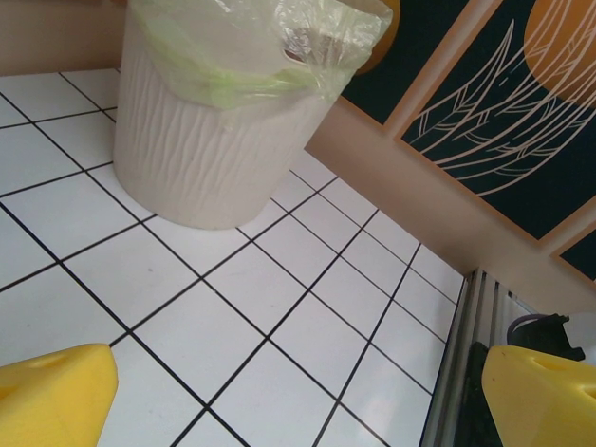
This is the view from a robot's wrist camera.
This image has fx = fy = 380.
From the viewpoint of this photo, pixel [167, 395] is 32.4 cm away.
From the viewpoint of this photo, pixel [266, 129] is 37.6 cm away.
From the viewpoint of this photo, pixel [65, 426] is 7.4 cm away.
From the viewpoint of this photo, pixel [340, 271] is 54.1 cm away.
From the viewpoint of this photo, pixel [410, 149] is 71.5 cm away.
